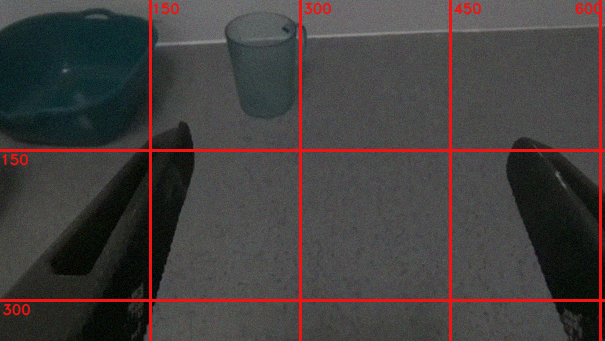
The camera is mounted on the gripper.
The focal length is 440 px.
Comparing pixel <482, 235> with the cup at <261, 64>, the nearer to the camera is pixel <482, 235>.
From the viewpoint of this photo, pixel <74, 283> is 75 mm away.
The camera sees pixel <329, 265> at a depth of 411 mm.
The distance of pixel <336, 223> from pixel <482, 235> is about 147 mm.
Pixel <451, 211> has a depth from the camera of 452 mm.
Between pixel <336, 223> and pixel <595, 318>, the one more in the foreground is pixel <595, 318>.
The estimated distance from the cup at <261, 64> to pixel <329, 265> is 239 mm.
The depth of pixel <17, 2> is 630 mm.
